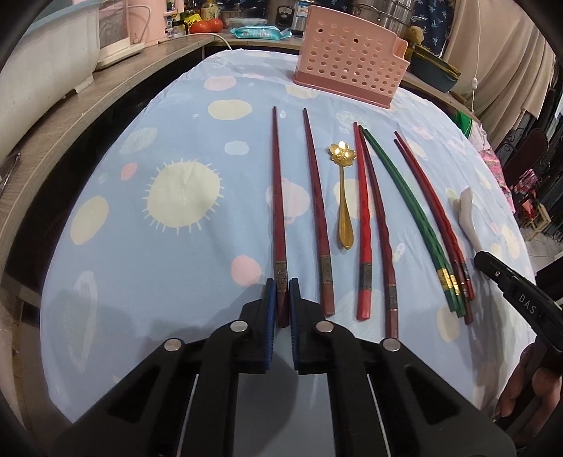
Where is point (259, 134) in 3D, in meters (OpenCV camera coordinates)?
(-0.023, -0.094, 0.202)

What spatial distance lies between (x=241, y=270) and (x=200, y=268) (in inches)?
1.02

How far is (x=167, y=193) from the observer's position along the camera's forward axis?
0.149 meters

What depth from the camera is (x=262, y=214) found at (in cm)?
15.2

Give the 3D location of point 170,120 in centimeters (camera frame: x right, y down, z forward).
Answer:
(-12.8, -12.3, 20.1)

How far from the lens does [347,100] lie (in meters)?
0.289

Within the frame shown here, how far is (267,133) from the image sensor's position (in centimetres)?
20.4

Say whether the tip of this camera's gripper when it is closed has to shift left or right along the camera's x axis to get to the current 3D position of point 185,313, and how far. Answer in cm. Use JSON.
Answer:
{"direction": "left", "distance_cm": 5.5}

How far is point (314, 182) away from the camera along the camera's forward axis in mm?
175

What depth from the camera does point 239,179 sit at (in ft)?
0.546

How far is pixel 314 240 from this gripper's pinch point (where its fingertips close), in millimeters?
39

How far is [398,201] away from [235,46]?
2.150 ft

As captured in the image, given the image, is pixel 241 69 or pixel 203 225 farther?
pixel 241 69

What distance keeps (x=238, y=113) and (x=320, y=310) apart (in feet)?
0.724

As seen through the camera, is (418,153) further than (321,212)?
Yes

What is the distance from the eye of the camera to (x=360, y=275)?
0.137 metres

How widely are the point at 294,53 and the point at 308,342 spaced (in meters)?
0.717

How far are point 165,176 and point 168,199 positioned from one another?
2.6 cm

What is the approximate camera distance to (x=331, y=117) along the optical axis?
0.797 ft

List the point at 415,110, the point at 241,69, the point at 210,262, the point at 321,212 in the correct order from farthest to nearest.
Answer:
the point at 415,110 → the point at 241,69 → the point at 321,212 → the point at 210,262

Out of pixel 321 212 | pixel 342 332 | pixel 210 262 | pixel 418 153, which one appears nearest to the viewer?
pixel 342 332

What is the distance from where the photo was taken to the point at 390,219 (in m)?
0.169

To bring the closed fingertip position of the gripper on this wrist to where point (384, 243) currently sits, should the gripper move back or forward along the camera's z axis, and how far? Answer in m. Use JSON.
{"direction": "forward", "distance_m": 0.022}

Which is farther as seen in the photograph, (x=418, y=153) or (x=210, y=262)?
(x=418, y=153)

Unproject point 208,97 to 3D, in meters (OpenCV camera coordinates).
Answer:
(-0.097, -0.172, 0.235)

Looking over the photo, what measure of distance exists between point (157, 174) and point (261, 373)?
0.167 metres

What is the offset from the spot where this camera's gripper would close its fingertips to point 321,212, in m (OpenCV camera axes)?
(0.029, -0.046, 0.029)
